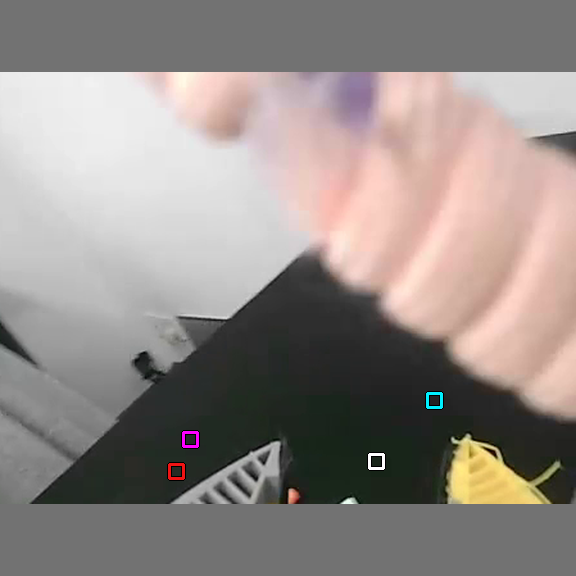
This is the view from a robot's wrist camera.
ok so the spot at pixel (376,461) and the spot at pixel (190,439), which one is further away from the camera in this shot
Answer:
The spot at pixel (190,439).
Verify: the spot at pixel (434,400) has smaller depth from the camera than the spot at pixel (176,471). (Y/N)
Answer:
Y.
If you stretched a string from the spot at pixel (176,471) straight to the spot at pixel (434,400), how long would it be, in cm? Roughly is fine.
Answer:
20 cm.
